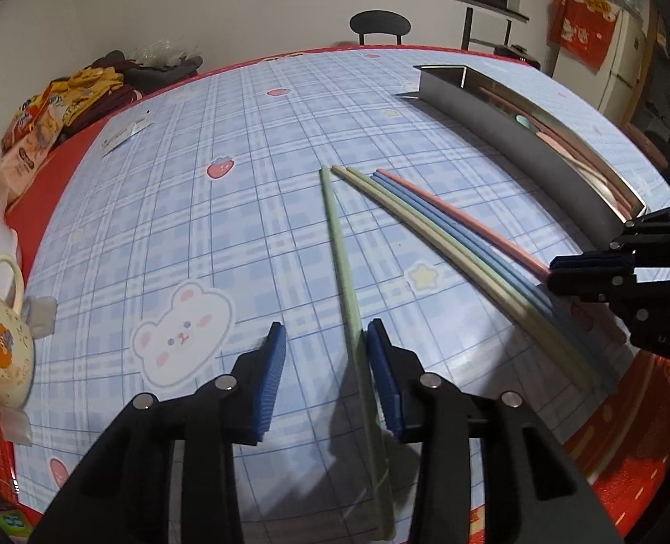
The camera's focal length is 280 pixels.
| farther target (the spot at (399, 103), the spot at (350, 166)) | the spot at (399, 103) |
| straight-line distance the spot at (399, 103) to the spot at (525, 88) | 0.338 m |
| the spot at (525, 88) vs the spot at (384, 192) nearer | the spot at (384, 192) |
| the spot at (469, 120) → the spot at (350, 166) length | 0.144 m |
| nearer to lens (the spot at (469, 120) / the spot at (191, 49)) | the spot at (469, 120) |
| camera range to the spot at (260, 294) | 0.144 m |
